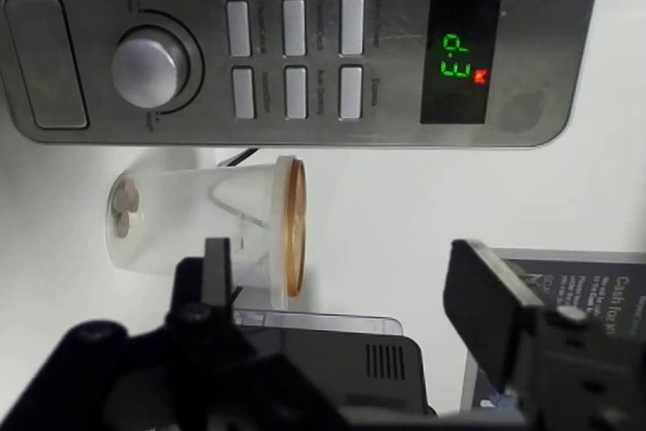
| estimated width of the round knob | 0.033 m |
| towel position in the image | Not visible |
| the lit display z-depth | 0.244 m |
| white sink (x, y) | No white sink visible |
